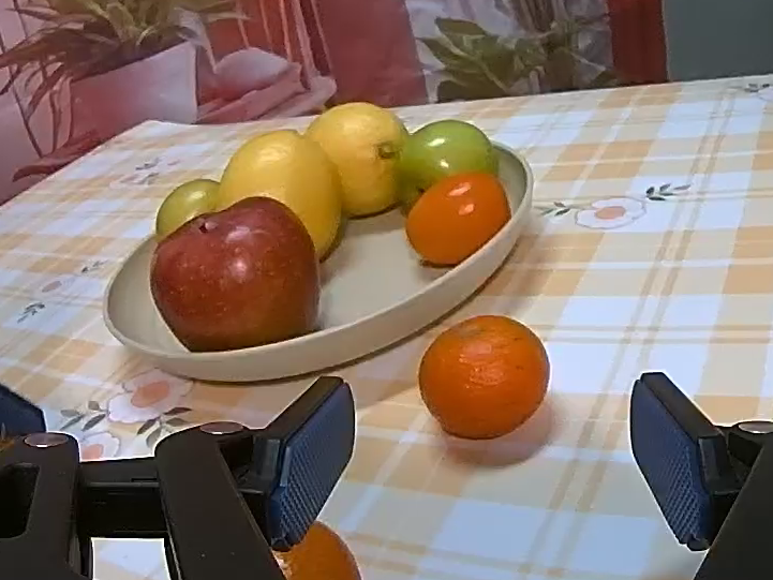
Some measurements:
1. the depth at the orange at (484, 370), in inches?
Approx. 8.6 inches.
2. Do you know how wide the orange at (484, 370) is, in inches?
Approx. 1.5 inches.
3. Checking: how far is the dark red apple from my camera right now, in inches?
Approx. 10.0 inches.
